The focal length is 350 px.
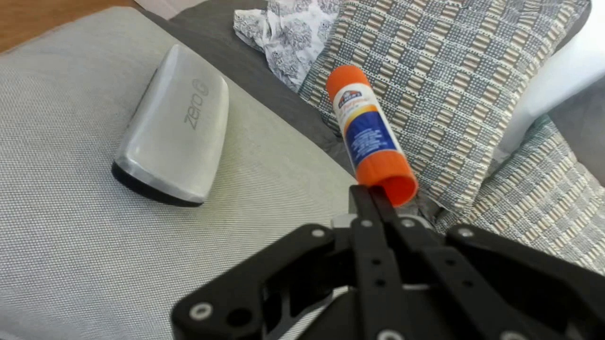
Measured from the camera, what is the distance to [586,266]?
91.6cm

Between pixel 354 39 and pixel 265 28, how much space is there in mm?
249

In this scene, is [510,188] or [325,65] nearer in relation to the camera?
[325,65]

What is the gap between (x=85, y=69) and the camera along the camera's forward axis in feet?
0.89

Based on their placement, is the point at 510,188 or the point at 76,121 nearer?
the point at 76,121

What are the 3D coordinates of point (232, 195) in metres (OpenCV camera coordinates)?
(-0.059, 0.018, 0.279)

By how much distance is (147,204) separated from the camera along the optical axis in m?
0.23

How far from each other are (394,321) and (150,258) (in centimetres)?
18.9

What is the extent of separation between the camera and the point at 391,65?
719 mm

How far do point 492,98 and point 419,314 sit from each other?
2.411 ft

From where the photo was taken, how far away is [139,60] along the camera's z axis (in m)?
0.32

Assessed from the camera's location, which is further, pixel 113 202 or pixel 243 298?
pixel 113 202

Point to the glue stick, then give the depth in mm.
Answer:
(366,127), 187 mm

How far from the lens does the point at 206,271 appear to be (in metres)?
0.24

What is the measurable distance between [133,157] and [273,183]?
135mm

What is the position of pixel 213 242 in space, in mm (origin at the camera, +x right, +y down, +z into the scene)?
(-66, 51, 248)

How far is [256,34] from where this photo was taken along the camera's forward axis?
86.7 centimetres

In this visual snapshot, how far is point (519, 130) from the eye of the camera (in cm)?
111.7
